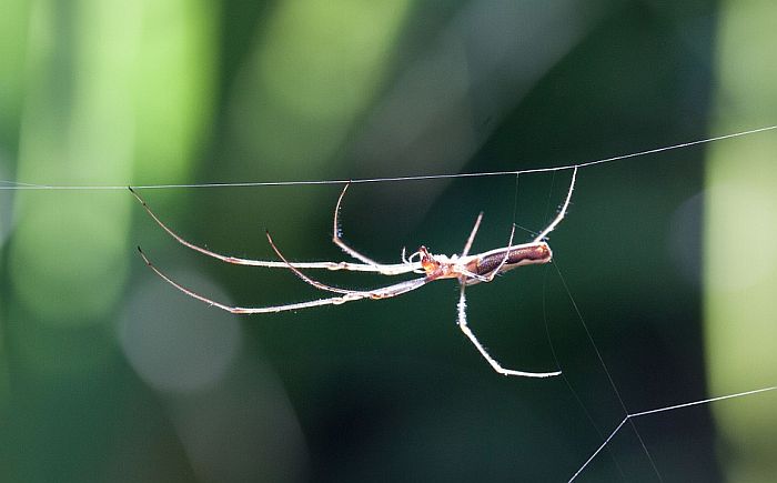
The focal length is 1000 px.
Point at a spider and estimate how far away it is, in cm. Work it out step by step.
Position in the image: (410, 263)
Edge pixels: (143, 260), (550, 260)
Size in pixels = 550 - 143 = 407 px
Real size ≈ 2.9 cm
Distance = focal length · real size / size in pixels = 1000 · 2.9 / 407 = 7.1 cm
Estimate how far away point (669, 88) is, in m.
0.089
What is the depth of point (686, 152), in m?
0.087
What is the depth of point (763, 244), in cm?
8.8
